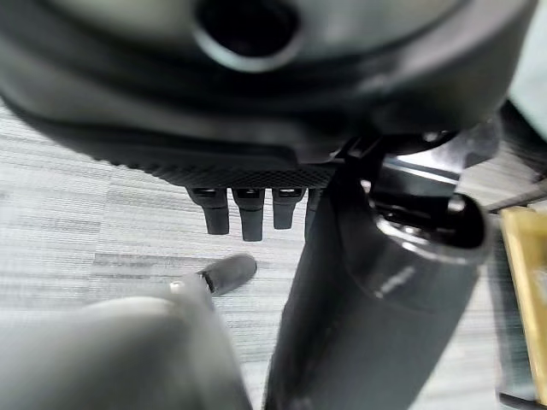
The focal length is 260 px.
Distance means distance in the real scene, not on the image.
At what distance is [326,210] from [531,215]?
104.1cm

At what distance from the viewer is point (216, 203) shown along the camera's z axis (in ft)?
0.433

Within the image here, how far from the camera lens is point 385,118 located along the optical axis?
0.054 m

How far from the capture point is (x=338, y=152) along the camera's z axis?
0.069 m

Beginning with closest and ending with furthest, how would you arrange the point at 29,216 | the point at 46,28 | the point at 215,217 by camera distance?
the point at 46,28, the point at 215,217, the point at 29,216

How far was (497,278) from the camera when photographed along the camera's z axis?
0.759 metres

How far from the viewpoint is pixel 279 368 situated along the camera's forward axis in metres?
0.088

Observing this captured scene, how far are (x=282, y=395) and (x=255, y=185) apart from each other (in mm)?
72

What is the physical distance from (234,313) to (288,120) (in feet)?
1.822

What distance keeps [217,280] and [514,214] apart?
2.866ft

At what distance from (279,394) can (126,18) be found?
0.347 feet

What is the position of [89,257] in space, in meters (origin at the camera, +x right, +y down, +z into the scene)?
(-0.377, 0.081, 0.499)

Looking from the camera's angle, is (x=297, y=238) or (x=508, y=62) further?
(x=297, y=238)

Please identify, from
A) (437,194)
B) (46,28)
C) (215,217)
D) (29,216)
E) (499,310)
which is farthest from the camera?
(499,310)

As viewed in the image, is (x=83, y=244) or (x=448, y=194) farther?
(x=83, y=244)

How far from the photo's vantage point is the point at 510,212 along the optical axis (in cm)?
78.2

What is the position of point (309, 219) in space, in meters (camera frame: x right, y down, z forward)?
(0.010, 0.001, 0.109)

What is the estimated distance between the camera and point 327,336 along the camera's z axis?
2.65 inches

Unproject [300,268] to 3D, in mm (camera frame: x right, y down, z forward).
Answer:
(5, 16, 80)

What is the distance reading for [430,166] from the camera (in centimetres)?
6.0

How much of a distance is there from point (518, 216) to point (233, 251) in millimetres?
846

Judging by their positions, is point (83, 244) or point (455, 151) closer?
point (455, 151)

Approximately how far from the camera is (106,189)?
1.717 feet
